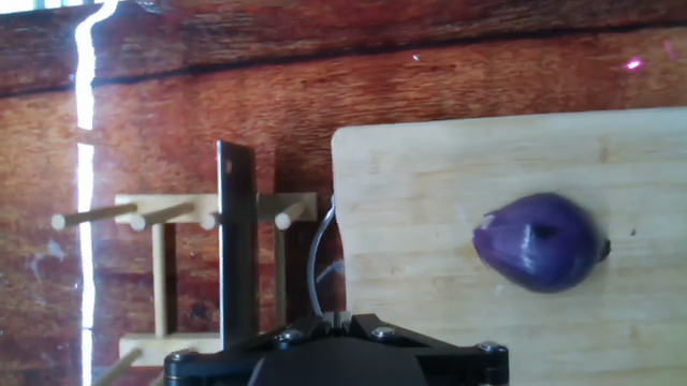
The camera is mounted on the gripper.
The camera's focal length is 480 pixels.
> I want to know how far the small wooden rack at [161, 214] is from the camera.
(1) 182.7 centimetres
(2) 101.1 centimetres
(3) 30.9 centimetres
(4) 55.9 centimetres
3
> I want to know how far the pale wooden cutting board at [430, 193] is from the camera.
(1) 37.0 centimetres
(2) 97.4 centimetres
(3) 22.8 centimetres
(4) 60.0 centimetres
1
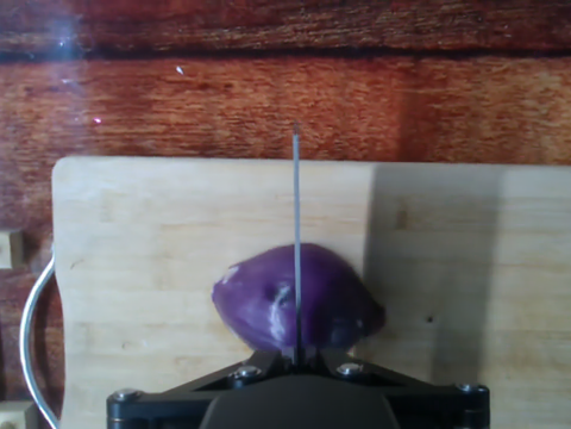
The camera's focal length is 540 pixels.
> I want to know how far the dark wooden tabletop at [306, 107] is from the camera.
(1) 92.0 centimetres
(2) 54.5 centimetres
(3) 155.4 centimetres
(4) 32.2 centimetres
4
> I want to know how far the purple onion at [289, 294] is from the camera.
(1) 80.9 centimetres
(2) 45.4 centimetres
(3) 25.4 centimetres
3
